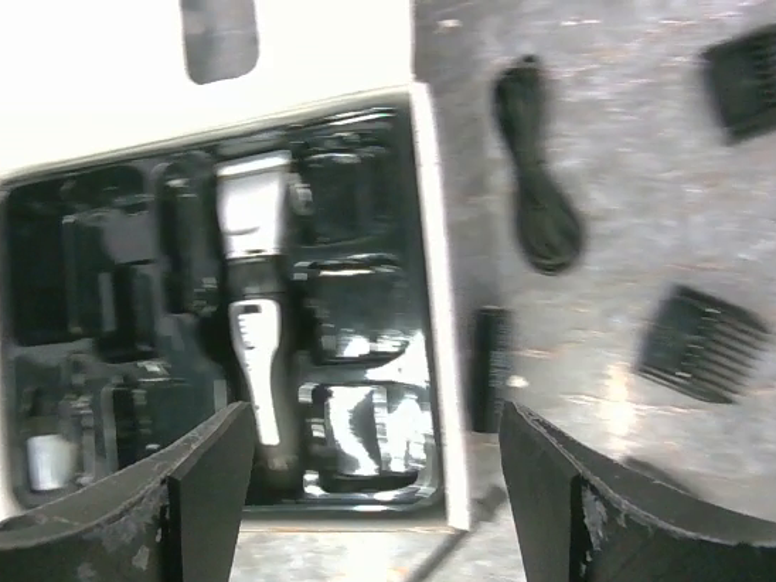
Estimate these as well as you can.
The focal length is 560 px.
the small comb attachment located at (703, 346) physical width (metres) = 0.051
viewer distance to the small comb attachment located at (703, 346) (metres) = 0.269
